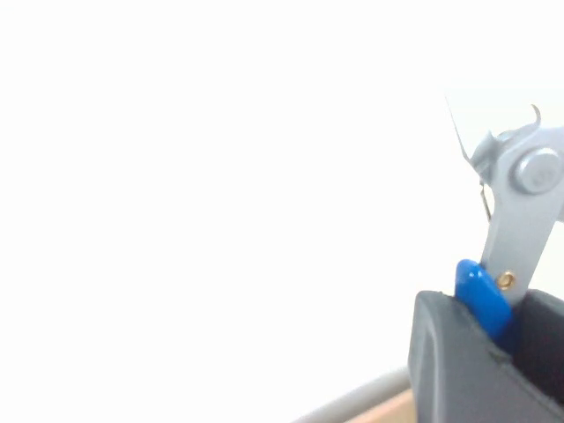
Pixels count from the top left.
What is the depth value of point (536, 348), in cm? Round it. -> ~10 cm
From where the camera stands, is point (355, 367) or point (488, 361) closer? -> Point (488, 361)
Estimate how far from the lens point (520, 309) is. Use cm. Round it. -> ~10 cm
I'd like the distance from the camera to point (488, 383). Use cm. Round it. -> ~8 cm
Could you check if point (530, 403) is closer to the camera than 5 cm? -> No
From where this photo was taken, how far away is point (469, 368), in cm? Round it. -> ~8 cm
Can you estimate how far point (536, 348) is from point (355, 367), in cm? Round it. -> ~33 cm
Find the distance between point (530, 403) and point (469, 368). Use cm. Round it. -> ~1 cm
